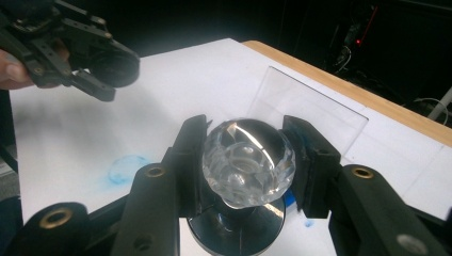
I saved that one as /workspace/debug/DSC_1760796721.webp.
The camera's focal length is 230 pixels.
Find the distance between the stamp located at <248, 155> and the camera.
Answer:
8.7 centimetres
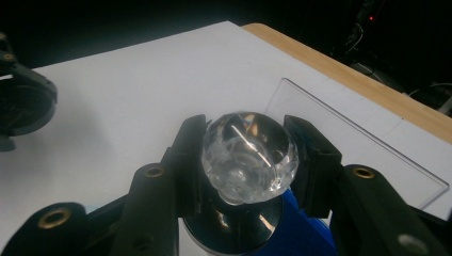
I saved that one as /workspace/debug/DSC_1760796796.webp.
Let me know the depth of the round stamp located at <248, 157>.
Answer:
8.3 centimetres
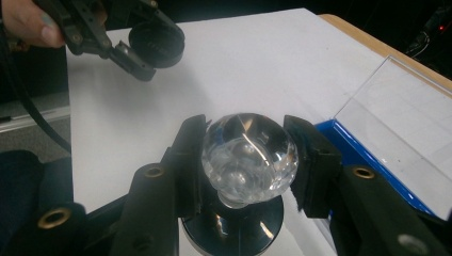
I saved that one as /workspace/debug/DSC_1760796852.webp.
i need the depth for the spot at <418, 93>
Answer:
21.8 centimetres
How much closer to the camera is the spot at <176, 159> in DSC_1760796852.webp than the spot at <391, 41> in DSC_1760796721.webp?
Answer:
148.8 centimetres
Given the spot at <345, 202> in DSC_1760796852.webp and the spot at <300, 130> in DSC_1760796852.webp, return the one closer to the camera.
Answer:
The spot at <345, 202> in DSC_1760796852.webp
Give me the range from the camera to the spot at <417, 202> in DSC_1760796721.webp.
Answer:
26.2 centimetres
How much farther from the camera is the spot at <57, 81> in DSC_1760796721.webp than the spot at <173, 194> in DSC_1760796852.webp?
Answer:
16.6 centimetres
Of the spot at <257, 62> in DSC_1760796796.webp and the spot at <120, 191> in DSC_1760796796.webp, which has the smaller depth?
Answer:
The spot at <120, 191> in DSC_1760796796.webp
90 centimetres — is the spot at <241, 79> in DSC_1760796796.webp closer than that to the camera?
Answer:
Yes
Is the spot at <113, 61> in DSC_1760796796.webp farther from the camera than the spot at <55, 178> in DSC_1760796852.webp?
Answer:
Yes
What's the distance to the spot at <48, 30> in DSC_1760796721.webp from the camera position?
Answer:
24.1 centimetres
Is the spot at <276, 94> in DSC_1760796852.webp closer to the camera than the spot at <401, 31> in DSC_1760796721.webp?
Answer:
Yes
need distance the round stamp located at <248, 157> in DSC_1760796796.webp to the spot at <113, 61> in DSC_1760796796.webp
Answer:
37.7 centimetres
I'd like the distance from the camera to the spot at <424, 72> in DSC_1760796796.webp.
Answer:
139.7 centimetres
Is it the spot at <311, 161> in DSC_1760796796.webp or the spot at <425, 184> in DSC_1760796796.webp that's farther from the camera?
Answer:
The spot at <425, 184> in DSC_1760796796.webp
